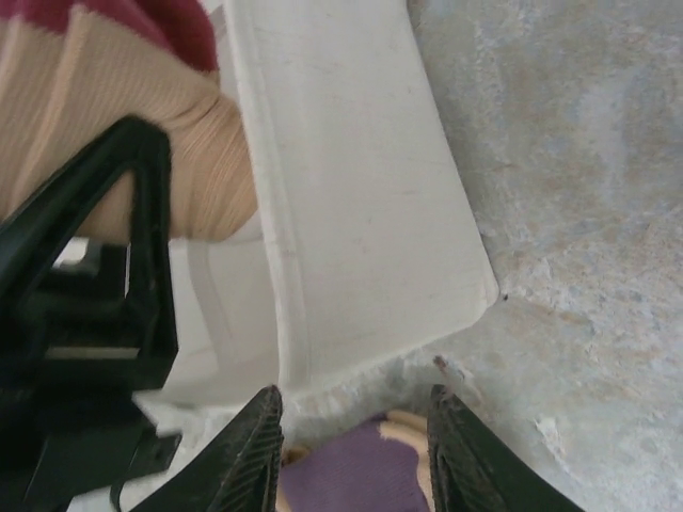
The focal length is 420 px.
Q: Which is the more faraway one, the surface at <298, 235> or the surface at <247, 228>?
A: the surface at <247, 228>
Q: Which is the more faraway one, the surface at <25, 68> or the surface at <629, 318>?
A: the surface at <629, 318>
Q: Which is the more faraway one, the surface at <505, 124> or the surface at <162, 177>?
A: the surface at <505, 124>
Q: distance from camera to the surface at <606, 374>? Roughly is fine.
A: 15 centimetres
